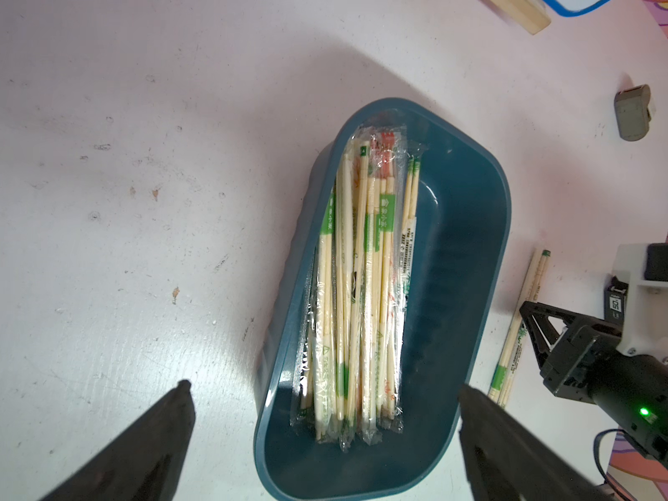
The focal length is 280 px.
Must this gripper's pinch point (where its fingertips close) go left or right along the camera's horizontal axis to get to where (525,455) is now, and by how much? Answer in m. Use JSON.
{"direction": "right", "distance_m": 0.049}

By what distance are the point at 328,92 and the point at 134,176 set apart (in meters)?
0.145

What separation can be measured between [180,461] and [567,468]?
103mm

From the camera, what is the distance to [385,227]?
22.4 centimetres

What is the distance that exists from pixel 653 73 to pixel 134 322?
0.728m

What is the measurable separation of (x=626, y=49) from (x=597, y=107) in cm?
9.7

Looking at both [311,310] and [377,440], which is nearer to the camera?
[311,310]

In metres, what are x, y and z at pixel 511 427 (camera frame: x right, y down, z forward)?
(0.046, 0.043, 0.075)

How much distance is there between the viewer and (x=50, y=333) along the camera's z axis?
0.156m

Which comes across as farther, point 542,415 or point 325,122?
point 542,415

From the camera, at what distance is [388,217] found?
22.1 cm

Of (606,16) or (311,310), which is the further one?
(606,16)

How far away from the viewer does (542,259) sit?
0.362 meters

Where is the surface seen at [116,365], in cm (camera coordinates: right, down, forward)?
(-13.9, 6.8, 17.3)

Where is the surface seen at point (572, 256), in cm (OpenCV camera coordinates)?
(32.6, 0.7, 40.1)

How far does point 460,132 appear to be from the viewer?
0.193m

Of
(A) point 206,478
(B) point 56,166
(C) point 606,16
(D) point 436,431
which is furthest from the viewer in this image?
(C) point 606,16

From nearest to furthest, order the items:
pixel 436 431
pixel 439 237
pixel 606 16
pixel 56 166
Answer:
pixel 56 166 → pixel 436 431 → pixel 439 237 → pixel 606 16

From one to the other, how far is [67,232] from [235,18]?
0.160m

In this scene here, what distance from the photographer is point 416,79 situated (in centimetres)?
24.6

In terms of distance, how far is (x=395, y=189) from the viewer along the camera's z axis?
0.725 feet

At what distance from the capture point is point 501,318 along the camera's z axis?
349mm

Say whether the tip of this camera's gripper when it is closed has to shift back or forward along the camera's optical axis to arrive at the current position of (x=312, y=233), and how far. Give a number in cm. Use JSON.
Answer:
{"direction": "forward", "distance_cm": 6.2}

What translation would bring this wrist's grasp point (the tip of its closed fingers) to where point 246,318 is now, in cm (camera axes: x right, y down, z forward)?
(-6.2, -0.2, 11.2)

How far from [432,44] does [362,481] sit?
0.337m

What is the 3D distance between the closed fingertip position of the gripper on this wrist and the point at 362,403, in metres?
0.161

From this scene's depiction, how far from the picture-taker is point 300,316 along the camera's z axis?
0.220 m
